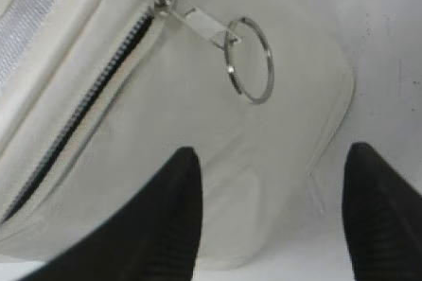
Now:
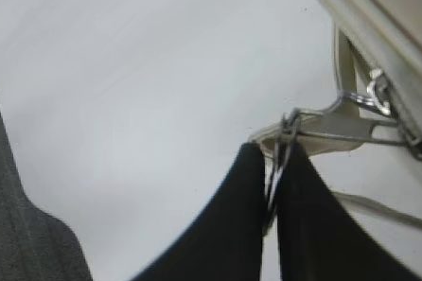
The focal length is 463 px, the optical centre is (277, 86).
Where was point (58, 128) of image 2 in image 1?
out of view
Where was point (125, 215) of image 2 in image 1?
out of view
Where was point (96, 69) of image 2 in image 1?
out of view
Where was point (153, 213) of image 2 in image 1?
out of view
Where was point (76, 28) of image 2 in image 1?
out of view
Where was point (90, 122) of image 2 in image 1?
out of view
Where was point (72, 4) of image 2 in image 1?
out of view
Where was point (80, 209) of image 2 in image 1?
out of view
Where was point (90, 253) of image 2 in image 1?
out of view
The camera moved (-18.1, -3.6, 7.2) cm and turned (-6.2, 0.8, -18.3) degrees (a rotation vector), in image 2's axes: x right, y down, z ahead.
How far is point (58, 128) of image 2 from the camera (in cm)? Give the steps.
In image 1: out of view, so can't triangulate
Depth ≈ 29.0 cm
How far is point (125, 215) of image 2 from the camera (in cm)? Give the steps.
In image 1: out of view, so can't triangulate
Depth ≈ 24.7 cm
